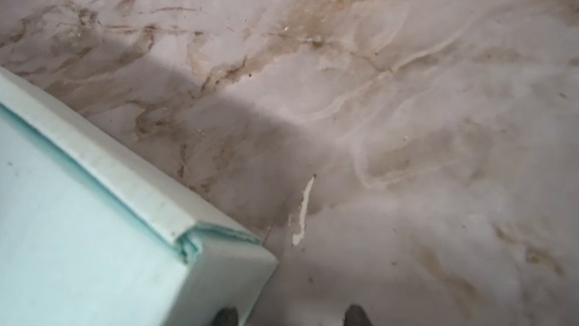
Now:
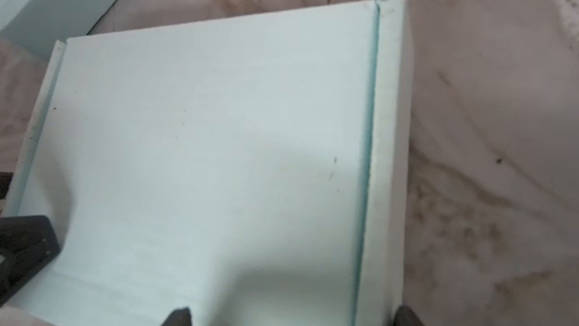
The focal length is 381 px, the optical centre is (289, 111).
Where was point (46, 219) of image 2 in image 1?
moved
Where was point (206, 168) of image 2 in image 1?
out of view
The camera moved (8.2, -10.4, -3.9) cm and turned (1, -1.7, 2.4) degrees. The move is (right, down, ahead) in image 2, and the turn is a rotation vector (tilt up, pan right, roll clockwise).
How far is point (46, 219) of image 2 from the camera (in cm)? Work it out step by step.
Same point in image 1: it moved, so can't triangulate
Depth by eye ≈ 13.5 cm
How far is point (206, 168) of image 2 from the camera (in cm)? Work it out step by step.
Same point in image 1: out of view, so can't triangulate
Depth by eye ≈ 11.8 cm
